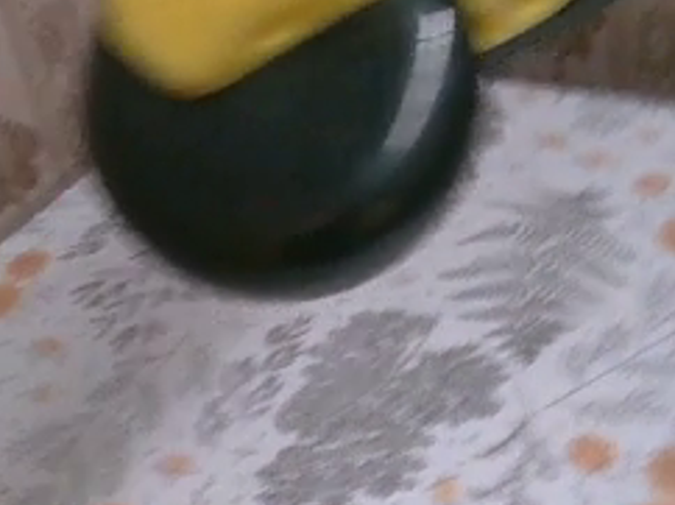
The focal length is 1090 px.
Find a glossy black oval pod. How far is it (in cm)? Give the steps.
Position in the image: (288, 182)
Edges: (106, 192), (475, 117)
Size in pixels = sqrt((475 - 106)^2 + (192 - 117)^2) = 377 px
Real size: about 4.3 cm
Depth = focal length * real size / size in pixels = 1090 * 4.3 / 377 = 12.4 cm
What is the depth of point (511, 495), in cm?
47.5
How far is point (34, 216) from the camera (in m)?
0.755
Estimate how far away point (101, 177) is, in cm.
13.1
